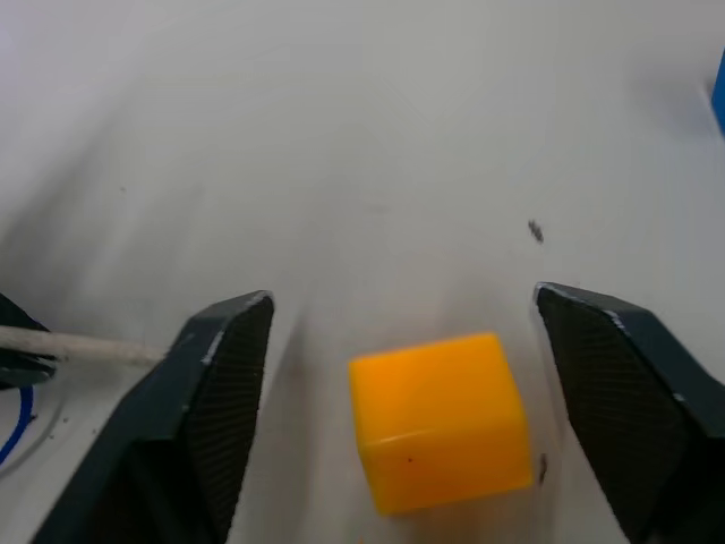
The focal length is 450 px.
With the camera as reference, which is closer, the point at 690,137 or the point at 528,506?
the point at 528,506

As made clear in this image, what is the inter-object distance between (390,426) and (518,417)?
0.024 meters

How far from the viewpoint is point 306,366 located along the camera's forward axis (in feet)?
0.386

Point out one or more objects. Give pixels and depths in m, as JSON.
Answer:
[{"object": "yellow block", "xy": [441, 416], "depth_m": 0.083}]

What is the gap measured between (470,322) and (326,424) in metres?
0.045

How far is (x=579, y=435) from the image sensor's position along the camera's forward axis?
89 millimetres

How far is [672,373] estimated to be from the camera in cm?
6.2

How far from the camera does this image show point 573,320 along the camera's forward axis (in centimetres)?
8.8

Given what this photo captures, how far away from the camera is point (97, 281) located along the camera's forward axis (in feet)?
0.500

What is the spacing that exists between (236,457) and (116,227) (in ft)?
0.414

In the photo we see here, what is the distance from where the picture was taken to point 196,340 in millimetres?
70

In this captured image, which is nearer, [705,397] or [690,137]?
[705,397]

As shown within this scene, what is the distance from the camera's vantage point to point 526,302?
115 millimetres

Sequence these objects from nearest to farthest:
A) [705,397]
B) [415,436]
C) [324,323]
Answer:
1. [705,397]
2. [415,436]
3. [324,323]

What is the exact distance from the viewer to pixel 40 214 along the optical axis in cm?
18.1

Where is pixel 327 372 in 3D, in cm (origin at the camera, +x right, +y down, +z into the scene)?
(-0.9, 2.7, 11.6)

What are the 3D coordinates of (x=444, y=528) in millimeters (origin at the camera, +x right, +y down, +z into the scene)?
(17, 54, 91)
